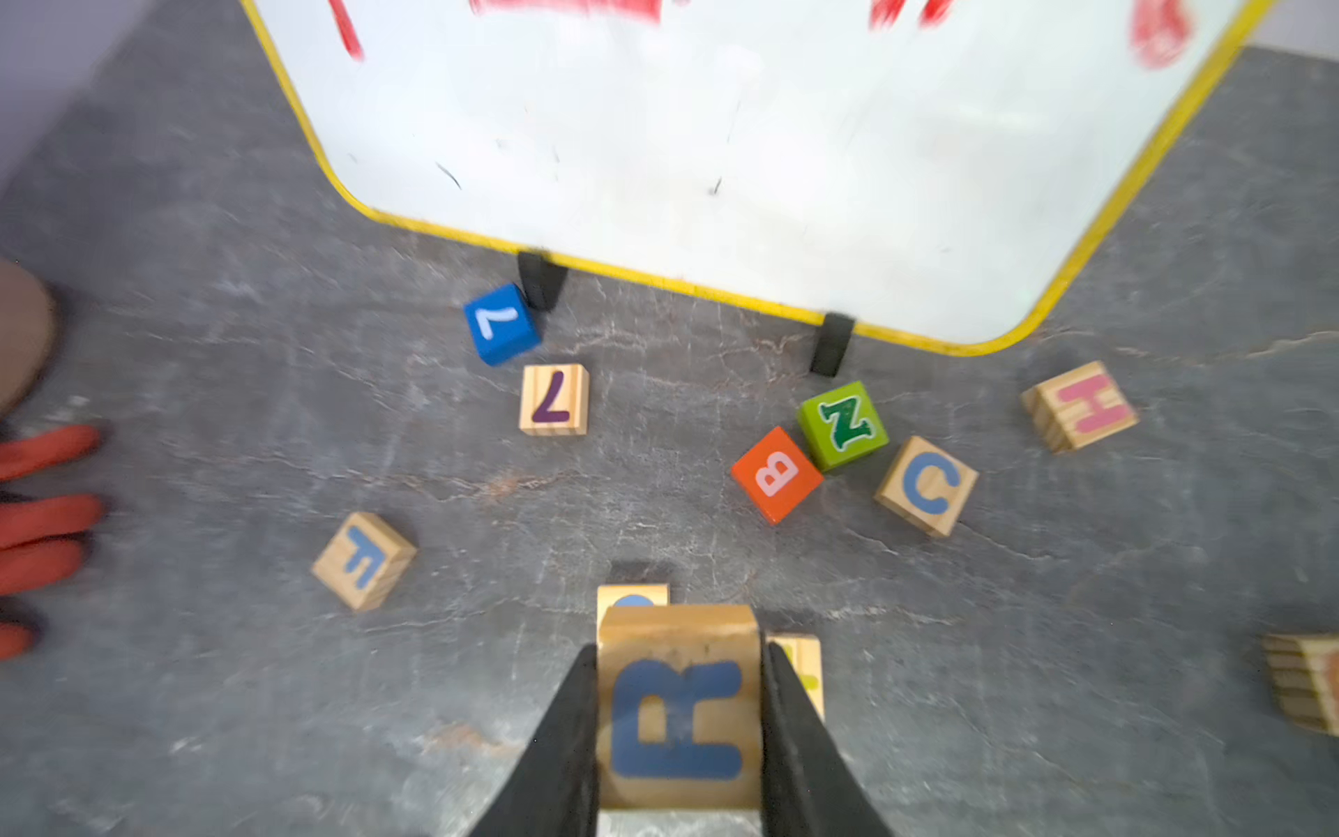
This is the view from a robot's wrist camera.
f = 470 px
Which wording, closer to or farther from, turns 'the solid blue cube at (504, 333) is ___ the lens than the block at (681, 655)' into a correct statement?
Farther from.
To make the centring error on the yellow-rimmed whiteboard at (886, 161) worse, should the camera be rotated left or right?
Left.
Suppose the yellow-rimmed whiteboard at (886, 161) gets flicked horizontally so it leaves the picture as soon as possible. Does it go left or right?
Right.
